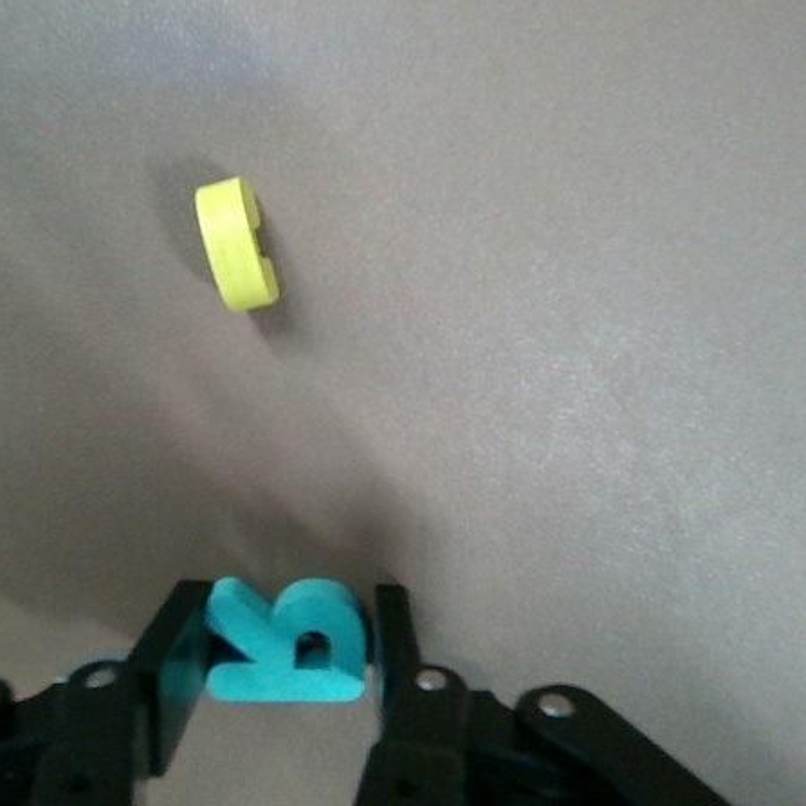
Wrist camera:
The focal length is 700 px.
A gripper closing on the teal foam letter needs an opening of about 3.0 centimetres.
